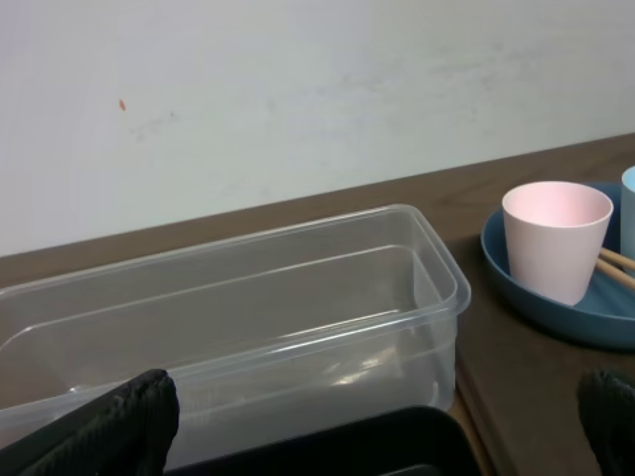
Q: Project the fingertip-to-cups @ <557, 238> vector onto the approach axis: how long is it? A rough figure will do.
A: The cups @ <557, 238> are 8 inches ahead.
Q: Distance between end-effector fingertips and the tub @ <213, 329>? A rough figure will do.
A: I'd put it at 11 inches.
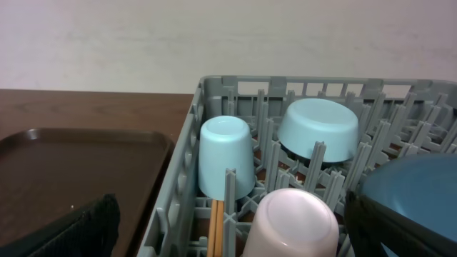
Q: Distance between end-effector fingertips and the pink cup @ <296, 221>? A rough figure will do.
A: I'd put it at 3 inches.
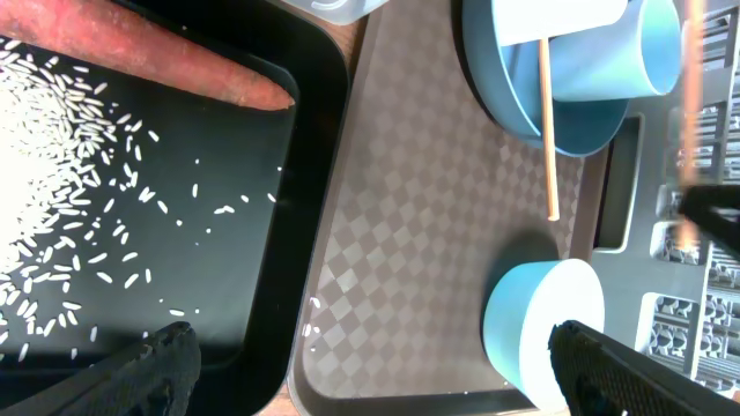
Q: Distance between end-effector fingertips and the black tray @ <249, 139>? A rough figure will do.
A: I'd put it at 5 inches.
